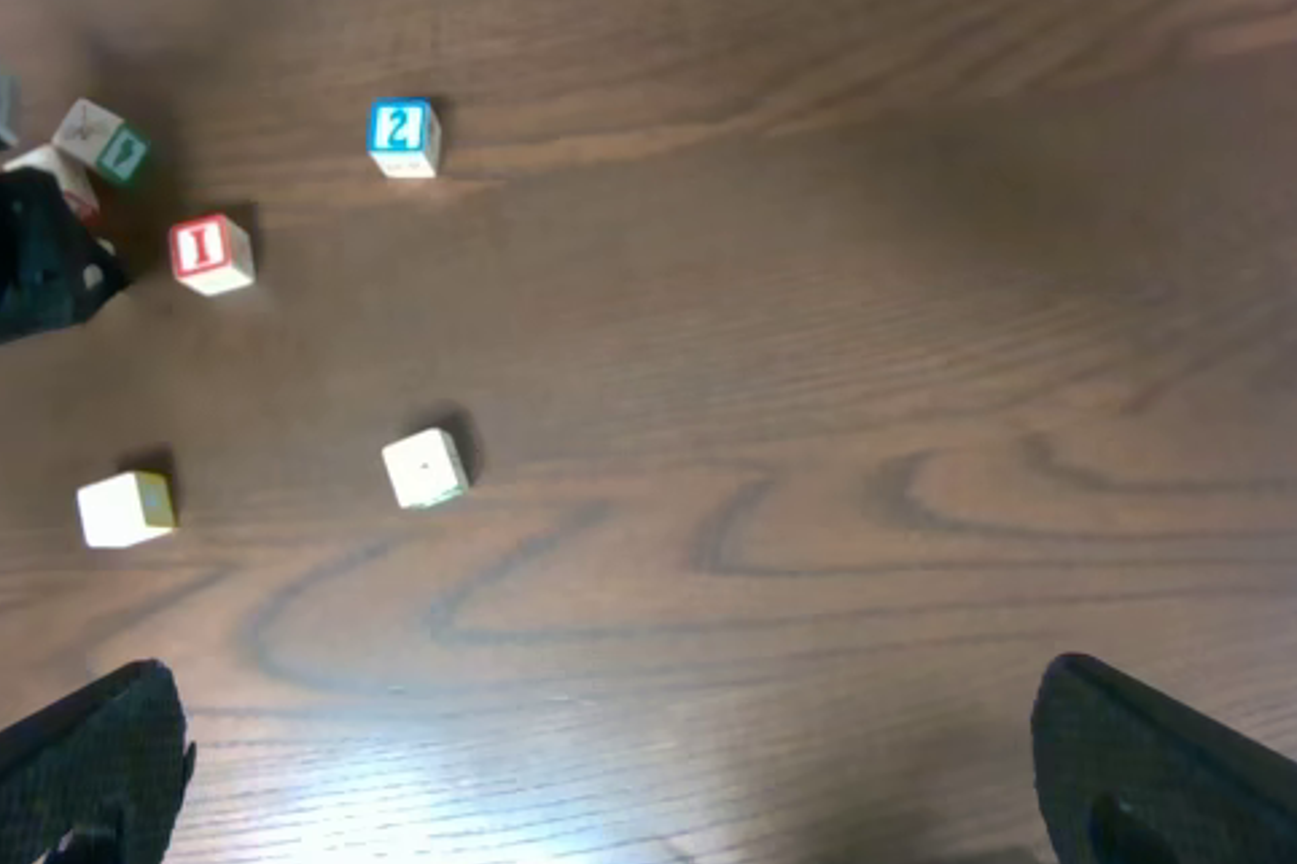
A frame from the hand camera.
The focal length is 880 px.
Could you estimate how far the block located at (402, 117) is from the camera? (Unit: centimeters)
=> 45.5 cm
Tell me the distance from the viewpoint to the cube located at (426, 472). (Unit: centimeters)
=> 42.3 cm
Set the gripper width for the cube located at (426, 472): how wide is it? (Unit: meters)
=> 0.035 m
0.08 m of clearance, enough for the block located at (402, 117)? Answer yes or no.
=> Yes
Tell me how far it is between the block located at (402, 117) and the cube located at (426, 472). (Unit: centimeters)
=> 18.6 cm
